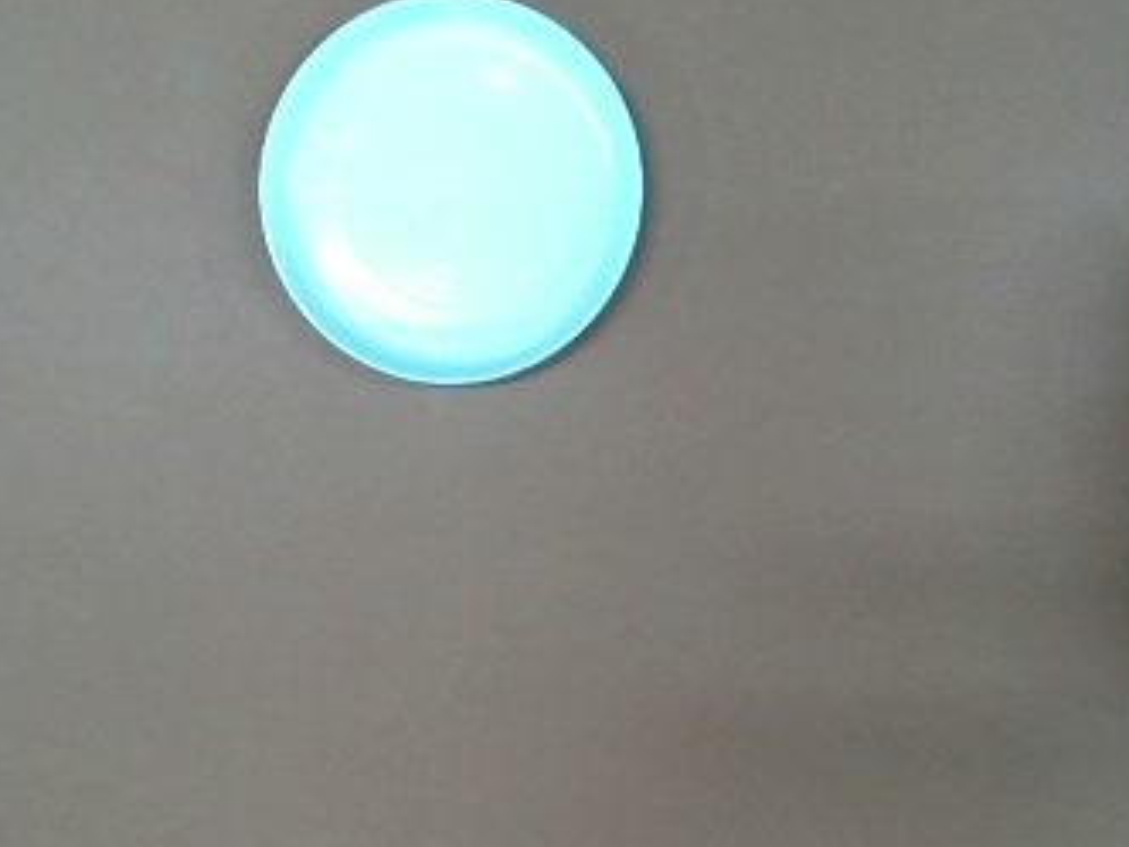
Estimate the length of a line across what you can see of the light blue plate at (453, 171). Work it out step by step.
Actual size ~ 18.5 cm
Edges: (260, 188), (641, 188)
Apparent size = 641 - 260 = 381 px
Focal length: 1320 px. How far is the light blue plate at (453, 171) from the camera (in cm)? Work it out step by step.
Depth = focal length * actual size / apparent size = 1320 * 18.5 / 381 = 64.1 cm
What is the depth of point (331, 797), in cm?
69.1
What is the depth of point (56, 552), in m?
0.683
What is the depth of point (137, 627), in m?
0.685
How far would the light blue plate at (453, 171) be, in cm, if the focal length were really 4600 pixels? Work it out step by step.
Depth = focal length * actual size / apparent size = 4600 * 18.5 / 381 = 223.4 cm
